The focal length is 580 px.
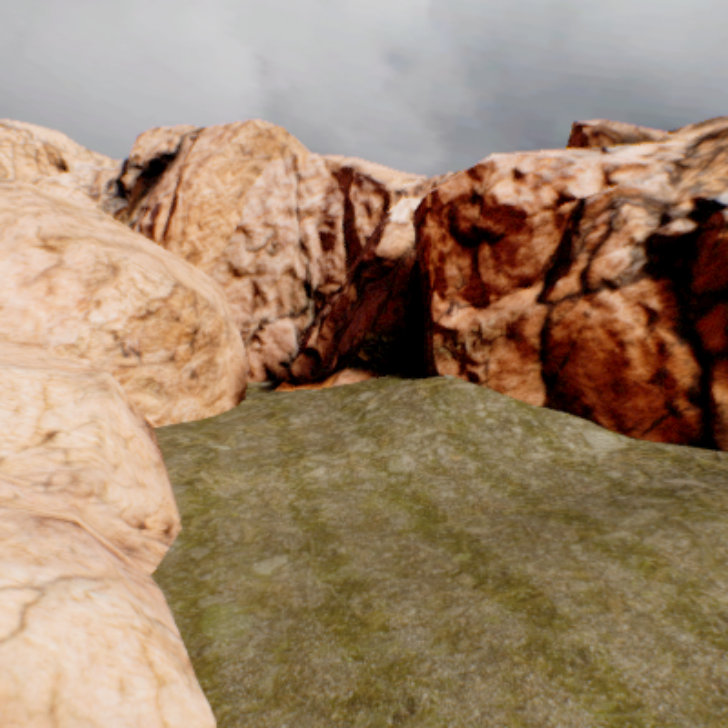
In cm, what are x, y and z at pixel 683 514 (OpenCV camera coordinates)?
(819, 385, 1409)

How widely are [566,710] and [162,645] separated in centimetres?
670

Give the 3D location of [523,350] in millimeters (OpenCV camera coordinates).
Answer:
(6789, -510, 24445)

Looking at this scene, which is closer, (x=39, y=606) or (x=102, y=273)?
(x=39, y=606)

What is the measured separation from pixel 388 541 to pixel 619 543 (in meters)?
5.69

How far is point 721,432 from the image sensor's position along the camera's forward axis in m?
19.8

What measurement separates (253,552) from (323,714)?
642cm

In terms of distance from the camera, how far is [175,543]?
1531 cm

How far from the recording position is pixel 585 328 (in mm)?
23029

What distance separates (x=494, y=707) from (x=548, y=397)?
16.9 metres

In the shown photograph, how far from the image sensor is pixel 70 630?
28.5 ft

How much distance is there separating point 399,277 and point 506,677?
29.4m

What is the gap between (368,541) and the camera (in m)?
14.9

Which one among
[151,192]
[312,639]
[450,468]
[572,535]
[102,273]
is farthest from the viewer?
[151,192]

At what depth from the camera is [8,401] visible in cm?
1546

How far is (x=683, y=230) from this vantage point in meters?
21.5

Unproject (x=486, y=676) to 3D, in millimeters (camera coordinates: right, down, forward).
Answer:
(2033, 5157, 9017)

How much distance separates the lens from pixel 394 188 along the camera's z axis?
52504 mm

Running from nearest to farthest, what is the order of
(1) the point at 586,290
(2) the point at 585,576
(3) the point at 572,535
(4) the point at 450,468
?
(2) the point at 585,576 → (3) the point at 572,535 → (4) the point at 450,468 → (1) the point at 586,290

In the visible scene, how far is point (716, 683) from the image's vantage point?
860 cm

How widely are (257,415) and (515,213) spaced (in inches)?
595

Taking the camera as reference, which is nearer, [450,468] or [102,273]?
[450,468]
